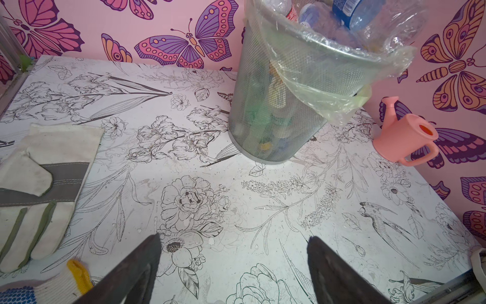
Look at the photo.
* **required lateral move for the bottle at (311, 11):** right
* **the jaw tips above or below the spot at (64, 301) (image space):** above
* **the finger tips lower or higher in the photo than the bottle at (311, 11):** lower
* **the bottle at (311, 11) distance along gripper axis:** 13 inches
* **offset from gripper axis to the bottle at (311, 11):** 6 inches to the right; 6 inches up
